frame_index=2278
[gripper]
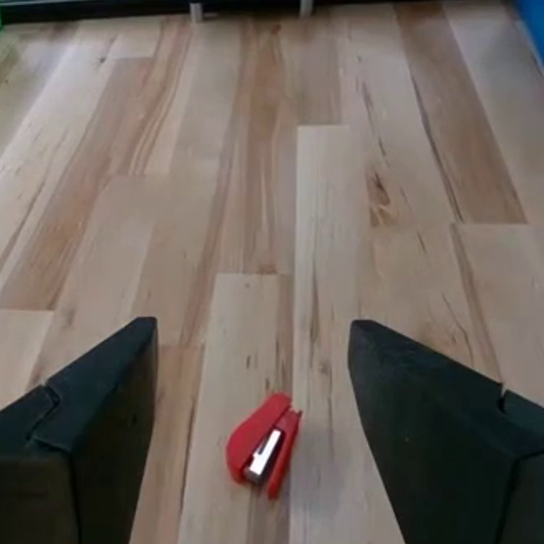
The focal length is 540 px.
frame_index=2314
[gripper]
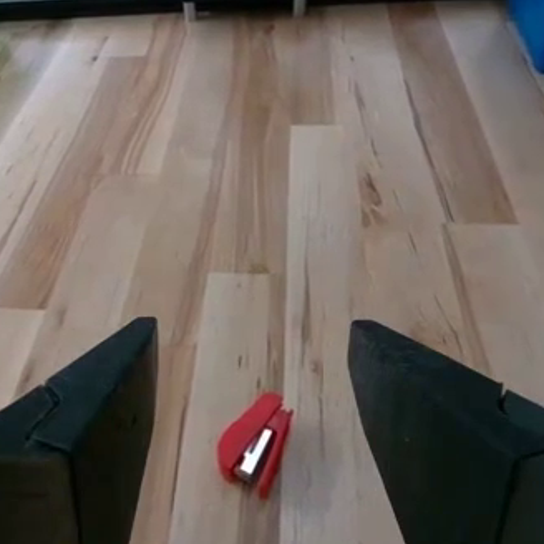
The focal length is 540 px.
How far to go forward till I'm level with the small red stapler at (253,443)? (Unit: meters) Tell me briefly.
Around 0.088 m forward.
